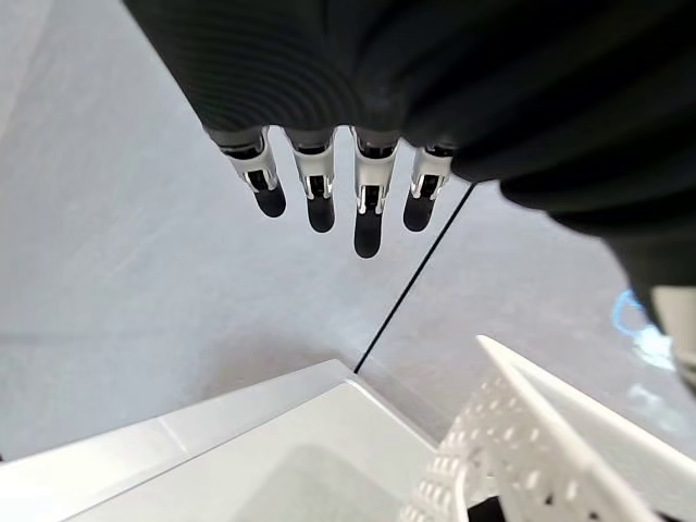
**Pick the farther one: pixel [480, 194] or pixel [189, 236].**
pixel [189, 236]

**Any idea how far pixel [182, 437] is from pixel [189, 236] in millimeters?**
454

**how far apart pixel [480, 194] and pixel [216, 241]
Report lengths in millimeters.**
405

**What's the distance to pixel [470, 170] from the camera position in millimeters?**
93

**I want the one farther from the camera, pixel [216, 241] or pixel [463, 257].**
pixel [216, 241]

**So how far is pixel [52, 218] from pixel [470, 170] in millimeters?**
926

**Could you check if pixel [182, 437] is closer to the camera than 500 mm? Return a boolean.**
true

